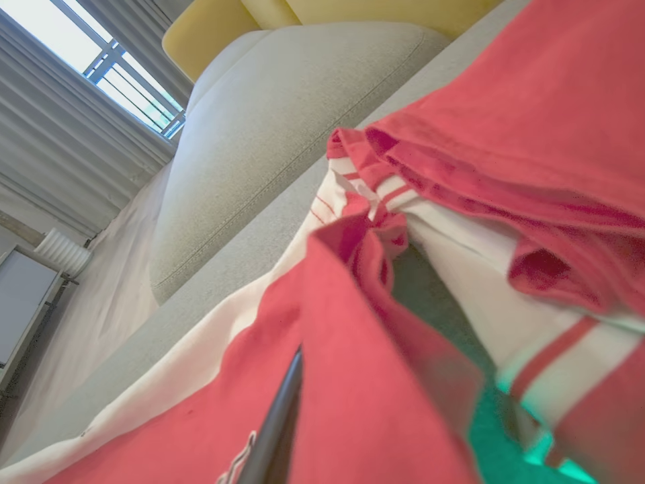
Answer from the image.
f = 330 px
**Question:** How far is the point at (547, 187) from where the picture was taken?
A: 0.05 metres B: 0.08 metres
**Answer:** B

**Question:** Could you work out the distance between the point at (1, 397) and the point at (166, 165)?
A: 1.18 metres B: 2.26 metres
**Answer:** B

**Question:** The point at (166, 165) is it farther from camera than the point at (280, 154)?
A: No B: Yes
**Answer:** B

